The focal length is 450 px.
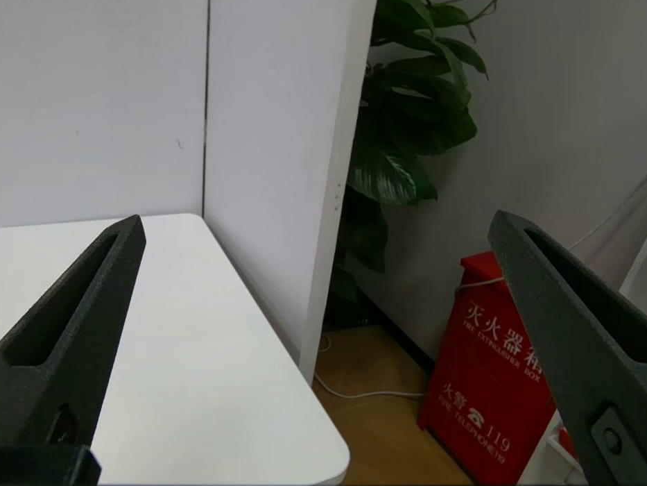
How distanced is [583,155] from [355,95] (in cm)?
80.8

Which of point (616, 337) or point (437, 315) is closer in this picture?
point (616, 337)

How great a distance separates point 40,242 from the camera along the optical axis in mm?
698

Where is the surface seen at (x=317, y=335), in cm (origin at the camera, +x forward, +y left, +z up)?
(63.1, 0.9, -12.9)

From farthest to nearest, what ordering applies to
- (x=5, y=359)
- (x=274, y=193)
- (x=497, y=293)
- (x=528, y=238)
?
(x=497, y=293), (x=274, y=193), (x=528, y=238), (x=5, y=359)

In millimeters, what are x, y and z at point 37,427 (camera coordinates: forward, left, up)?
(66, 45, -29)

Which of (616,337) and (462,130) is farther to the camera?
(462,130)

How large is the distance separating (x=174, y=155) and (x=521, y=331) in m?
0.850

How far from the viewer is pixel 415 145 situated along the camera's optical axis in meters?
0.932

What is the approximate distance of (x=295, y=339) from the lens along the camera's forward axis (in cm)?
63.6

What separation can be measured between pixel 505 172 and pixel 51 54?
108.5 cm

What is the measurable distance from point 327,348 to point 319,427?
4.059 feet

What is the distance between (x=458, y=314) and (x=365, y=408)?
18.49 inches

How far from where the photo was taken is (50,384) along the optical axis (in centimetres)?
7.0

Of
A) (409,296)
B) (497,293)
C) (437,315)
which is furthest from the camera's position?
(409,296)

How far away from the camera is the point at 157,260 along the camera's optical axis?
0.702 m

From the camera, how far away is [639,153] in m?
0.985

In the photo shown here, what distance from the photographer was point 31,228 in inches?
28.91

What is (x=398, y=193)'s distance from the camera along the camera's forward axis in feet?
2.840

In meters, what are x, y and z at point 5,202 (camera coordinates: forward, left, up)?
(0.707, 0.530, 0.068)

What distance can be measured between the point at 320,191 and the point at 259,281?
0.792ft

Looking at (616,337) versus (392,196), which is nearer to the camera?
(616,337)

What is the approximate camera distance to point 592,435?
8.8cm
